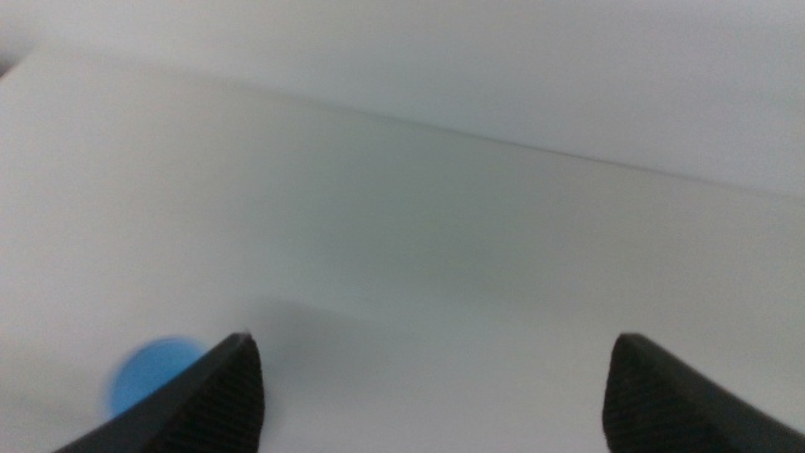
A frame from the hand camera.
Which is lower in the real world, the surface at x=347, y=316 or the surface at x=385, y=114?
The surface at x=347, y=316.
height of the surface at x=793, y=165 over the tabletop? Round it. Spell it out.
Five centimetres.
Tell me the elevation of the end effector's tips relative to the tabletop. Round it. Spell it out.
Thirty-two centimetres.
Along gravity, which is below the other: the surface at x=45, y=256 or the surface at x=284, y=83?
The surface at x=45, y=256.
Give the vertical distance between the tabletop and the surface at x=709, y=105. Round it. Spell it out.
Ten centimetres.
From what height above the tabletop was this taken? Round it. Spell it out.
Forty-four centimetres.
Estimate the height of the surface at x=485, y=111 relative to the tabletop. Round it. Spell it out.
Five centimetres.
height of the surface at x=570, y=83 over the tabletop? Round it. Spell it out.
Ten centimetres.
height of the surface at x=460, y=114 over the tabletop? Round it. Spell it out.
Four centimetres.
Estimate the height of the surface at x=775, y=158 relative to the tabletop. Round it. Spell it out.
Six centimetres.
